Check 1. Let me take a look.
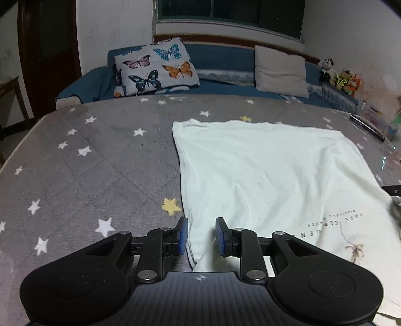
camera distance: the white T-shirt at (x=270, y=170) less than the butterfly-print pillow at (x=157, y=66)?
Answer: yes
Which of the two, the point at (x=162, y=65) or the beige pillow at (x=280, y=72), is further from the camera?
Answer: beige pillow at (x=280, y=72)
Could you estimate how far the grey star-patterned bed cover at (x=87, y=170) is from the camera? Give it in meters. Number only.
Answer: 0.23
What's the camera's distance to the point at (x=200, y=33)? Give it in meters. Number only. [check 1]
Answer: 1.74
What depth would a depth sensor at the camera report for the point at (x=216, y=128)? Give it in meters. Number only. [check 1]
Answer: 0.31
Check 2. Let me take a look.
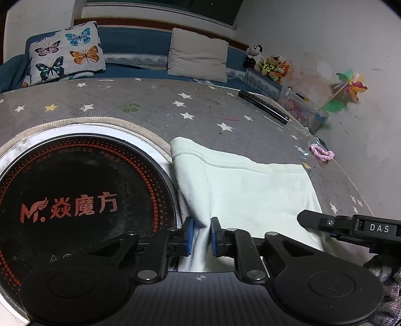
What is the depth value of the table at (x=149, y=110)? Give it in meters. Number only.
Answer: 0.29
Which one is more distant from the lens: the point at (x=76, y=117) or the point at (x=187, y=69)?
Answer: point at (x=187, y=69)
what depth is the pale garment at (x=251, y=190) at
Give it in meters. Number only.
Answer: 0.21
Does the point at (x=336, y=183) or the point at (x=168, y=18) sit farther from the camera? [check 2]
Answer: point at (x=168, y=18)
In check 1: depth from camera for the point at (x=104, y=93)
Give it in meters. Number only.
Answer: 1.25
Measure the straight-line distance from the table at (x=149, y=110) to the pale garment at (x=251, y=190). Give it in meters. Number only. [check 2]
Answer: 0.21
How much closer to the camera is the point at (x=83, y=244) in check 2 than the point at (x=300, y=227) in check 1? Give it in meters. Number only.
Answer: 0.06
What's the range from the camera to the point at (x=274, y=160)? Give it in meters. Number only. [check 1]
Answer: 0.27
